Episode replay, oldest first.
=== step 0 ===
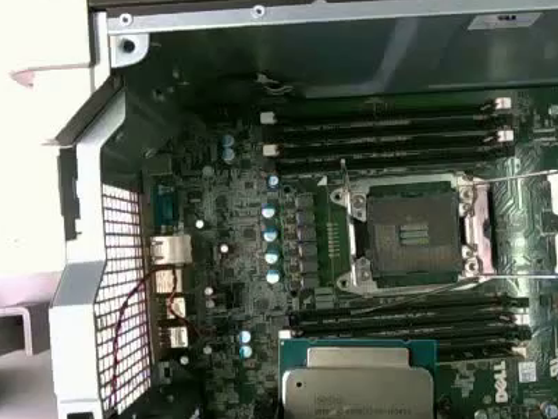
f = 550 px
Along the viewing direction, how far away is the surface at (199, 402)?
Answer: Roughly 34.2cm.
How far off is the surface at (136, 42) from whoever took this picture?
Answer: Roughly 21.5cm.
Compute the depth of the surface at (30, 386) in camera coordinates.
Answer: Roughly 37.3cm.
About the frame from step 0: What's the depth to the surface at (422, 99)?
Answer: Roughly 35.4cm.
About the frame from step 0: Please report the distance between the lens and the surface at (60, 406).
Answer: Roughly 20.7cm.
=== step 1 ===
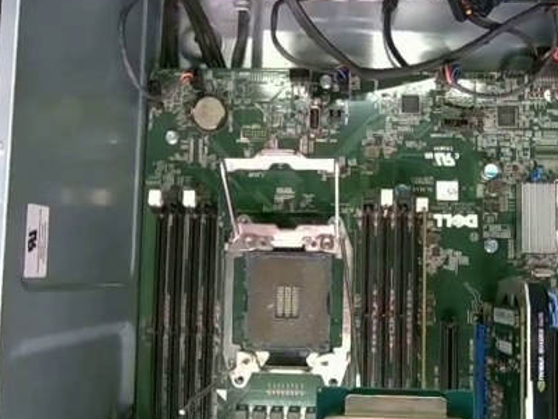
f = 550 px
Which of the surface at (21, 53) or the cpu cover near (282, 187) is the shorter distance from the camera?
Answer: The surface at (21, 53).
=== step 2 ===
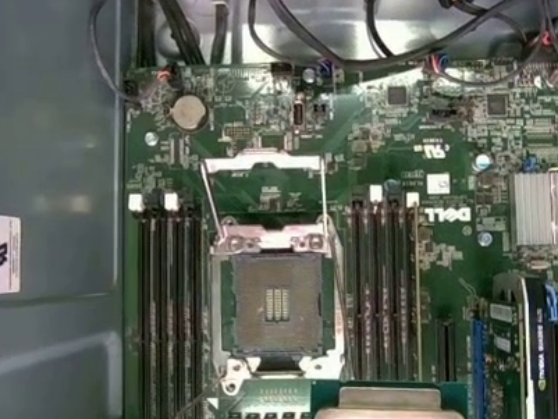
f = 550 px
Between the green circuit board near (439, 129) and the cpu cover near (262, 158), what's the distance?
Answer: Roughly 11.5cm.
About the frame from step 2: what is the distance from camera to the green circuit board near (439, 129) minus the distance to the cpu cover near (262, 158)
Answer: Roughly 4.8cm.
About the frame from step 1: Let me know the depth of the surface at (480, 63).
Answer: Roughly 34.1cm.
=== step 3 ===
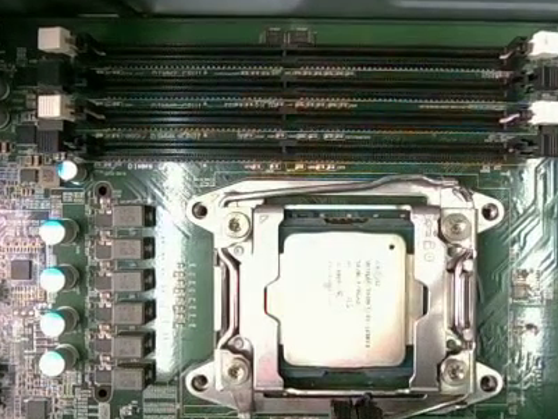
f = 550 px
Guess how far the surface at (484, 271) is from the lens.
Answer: Roughly 17.5cm.
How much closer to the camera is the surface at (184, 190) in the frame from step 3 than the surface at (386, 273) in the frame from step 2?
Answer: 12.7cm.
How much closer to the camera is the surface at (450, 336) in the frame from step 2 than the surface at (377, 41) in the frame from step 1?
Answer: 5.3cm.
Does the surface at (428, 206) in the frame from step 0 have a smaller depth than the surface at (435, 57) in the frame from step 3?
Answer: No.
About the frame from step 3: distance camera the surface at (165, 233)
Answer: Roughly 18.3cm.
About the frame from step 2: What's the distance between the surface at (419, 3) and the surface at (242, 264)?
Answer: Roughly 19.4cm.
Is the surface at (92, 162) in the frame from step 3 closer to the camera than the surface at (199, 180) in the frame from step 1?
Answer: Yes.
